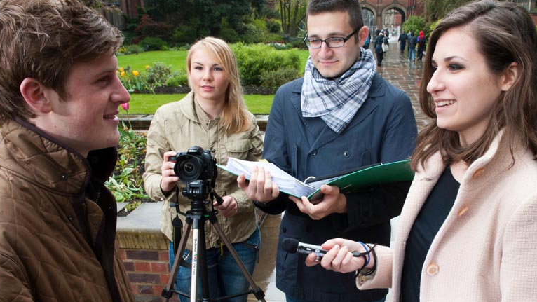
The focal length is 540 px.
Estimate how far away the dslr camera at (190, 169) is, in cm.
224.8
